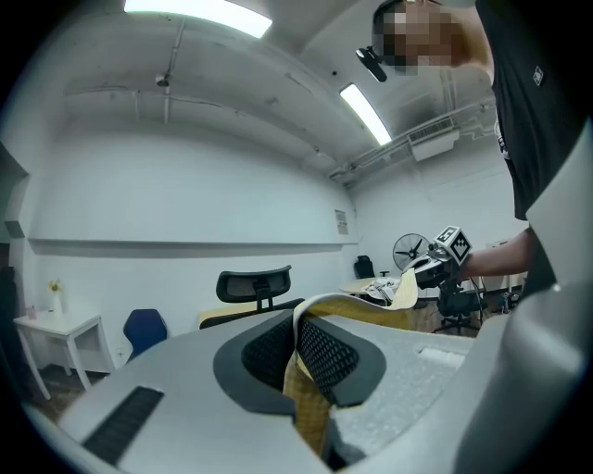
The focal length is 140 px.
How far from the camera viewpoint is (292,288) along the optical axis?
6.882 feet

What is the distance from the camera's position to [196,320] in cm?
123.8

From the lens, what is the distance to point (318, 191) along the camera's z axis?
2788mm

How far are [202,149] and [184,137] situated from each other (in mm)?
320

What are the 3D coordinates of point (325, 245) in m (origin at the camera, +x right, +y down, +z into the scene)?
(0.575, 0.162, 2.749)

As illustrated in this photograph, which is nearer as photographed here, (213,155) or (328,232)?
(213,155)

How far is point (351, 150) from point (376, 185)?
42.47 inches

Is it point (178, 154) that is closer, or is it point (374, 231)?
point (178, 154)

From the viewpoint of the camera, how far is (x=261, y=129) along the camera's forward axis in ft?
5.926

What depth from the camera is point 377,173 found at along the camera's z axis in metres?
3.028

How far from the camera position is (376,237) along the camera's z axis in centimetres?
308.7

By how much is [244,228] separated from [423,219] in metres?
3.334

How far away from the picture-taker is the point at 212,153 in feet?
5.107

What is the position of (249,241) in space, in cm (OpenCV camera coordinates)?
(-58.9, 4.4, 170.4)

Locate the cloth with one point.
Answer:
(309, 394)

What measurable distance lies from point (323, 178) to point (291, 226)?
1.613 meters

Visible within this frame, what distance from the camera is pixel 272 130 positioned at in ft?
6.151

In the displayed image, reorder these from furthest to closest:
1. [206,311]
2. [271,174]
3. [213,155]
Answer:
[271,174] → [213,155] → [206,311]
